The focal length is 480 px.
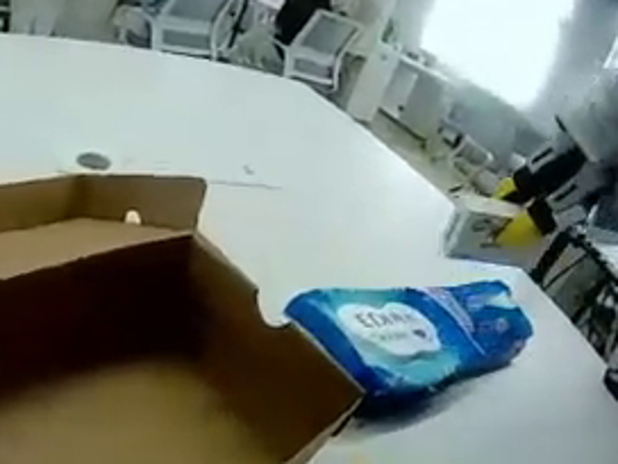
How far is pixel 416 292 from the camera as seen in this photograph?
1.577ft

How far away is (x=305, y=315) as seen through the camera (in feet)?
1.226

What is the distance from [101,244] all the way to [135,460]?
132 mm

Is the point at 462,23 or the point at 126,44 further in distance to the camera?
the point at 462,23

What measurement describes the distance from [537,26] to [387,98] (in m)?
1.725

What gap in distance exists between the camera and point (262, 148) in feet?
2.399

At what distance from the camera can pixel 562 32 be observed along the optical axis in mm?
3801

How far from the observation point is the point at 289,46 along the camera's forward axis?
2.808m

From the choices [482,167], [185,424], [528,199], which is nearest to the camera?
[185,424]

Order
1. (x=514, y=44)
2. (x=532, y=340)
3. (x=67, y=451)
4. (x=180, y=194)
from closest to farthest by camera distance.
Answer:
(x=67, y=451), (x=180, y=194), (x=532, y=340), (x=514, y=44)

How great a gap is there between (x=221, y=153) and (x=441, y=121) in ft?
13.251

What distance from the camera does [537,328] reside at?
64.5 cm

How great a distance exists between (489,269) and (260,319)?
556mm

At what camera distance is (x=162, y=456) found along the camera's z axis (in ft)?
0.829

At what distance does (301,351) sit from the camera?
0.880 feet

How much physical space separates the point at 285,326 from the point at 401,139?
4.129m

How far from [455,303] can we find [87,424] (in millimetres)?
367

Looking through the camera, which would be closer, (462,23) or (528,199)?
(528,199)

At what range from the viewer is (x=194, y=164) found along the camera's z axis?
59.5 cm

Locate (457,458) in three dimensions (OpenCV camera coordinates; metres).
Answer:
(0.135, 0.186, 0.362)

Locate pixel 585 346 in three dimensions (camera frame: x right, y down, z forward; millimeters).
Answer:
(465, 174, 681)

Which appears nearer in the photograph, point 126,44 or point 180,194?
point 180,194

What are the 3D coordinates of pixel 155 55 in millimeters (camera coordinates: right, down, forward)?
(-326, -399, 979)
